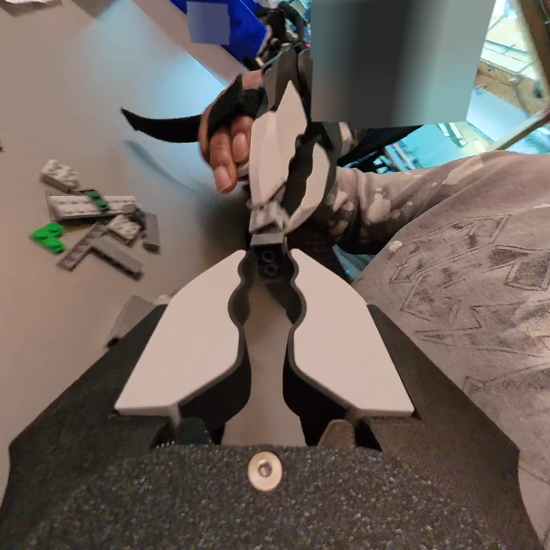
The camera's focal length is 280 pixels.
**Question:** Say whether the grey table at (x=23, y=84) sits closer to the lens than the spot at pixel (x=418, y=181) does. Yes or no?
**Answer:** yes

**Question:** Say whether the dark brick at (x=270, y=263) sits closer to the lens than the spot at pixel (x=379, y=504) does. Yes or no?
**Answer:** no

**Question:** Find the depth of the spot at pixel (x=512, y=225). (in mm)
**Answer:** 267

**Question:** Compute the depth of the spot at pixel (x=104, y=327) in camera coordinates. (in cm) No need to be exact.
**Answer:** 17

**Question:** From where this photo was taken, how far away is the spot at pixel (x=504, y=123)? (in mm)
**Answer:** 4688

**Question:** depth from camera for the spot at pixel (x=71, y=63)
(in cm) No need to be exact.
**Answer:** 27

